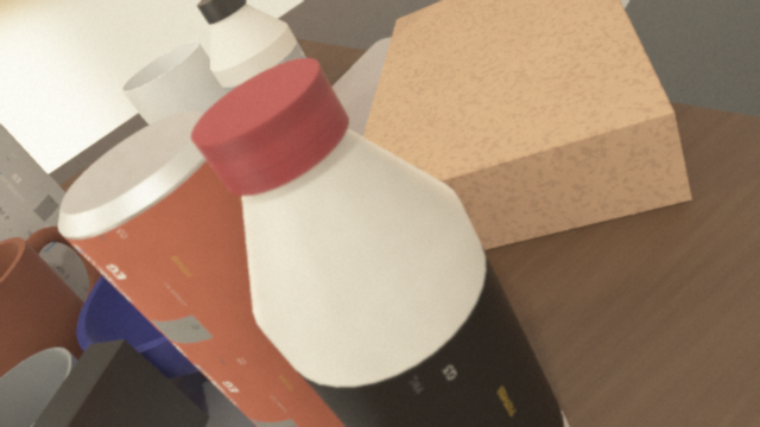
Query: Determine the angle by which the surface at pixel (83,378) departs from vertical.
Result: Approximately 90°
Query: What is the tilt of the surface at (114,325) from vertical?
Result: Approximately 18°
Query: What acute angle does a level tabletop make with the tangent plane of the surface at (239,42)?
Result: Approximately 55°
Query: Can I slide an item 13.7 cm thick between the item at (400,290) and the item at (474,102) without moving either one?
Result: Nope
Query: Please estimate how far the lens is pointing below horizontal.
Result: Approximately 32°
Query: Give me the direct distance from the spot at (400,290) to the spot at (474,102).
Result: Approximately 18.9 cm
